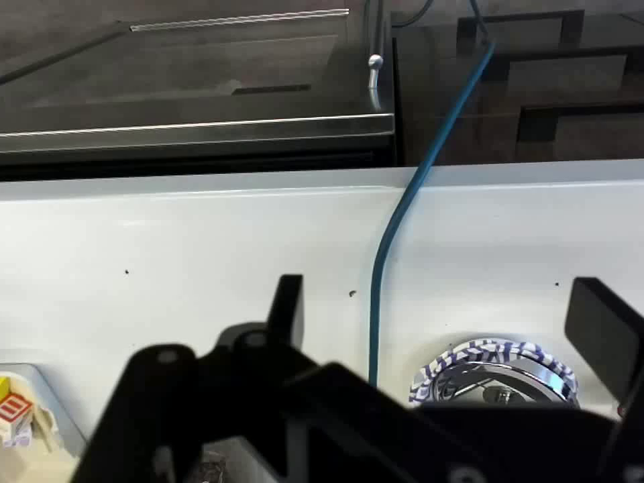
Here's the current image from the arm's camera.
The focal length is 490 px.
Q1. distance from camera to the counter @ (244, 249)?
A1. About 43.2 cm.

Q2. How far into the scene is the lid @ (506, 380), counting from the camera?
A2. Maybe 41.0 cm.

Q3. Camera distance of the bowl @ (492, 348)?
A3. Maybe 41.3 cm.

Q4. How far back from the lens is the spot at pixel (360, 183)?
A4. Roughly 39.3 cm.

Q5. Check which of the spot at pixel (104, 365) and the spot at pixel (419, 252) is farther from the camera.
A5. The more distant is the spot at pixel (104, 365).

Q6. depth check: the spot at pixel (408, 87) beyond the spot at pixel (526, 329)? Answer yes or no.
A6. Yes.

